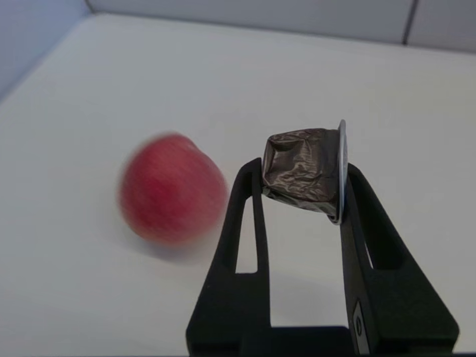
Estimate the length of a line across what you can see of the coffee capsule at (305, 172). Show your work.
True size ≈ 2.9 cm
Edge pixels: (262, 172), (347, 172)
Size in pixels = 347 − 262 = 85 px
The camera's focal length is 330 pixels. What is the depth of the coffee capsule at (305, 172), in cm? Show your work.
Depth = focal length × true size / size in pixels = 330 × 2.9 / 85 = 11.3 cm
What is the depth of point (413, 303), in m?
0.07
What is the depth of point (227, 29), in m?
0.39
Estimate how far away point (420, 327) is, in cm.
6.2
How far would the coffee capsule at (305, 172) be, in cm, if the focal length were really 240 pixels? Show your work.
Depth = focal length × true size / size in pixels = 240 × 2.9 / 85 = 8.2 cm
